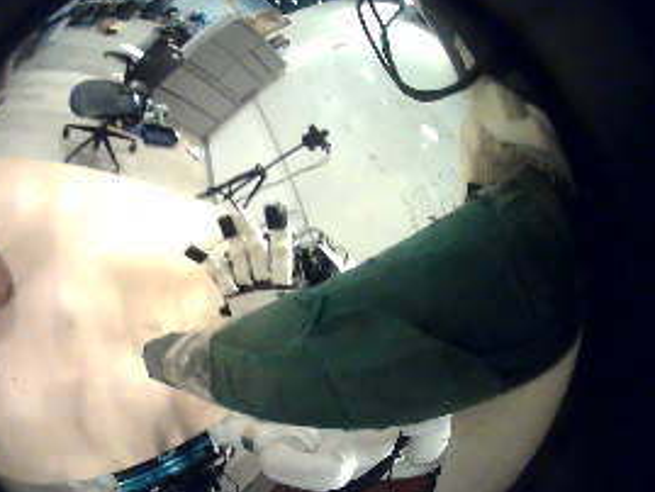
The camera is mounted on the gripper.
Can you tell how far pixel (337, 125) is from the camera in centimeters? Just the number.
135
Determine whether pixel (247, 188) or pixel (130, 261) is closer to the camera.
pixel (130, 261)
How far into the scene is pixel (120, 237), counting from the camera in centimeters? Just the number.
25
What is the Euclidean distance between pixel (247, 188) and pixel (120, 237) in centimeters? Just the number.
129
